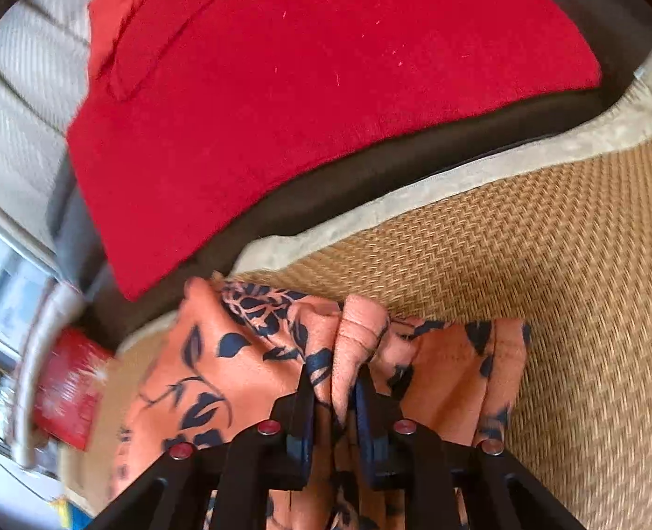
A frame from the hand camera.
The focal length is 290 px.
How far off is the flat red knit garment at x=325, y=83 from whoever took this picture, in cm? Number only.
Answer: 26.0
farther from camera: the point at x=354, y=209 or the point at x=471, y=116?
Answer: point at x=354, y=209
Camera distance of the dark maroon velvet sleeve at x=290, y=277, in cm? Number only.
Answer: Not in view.
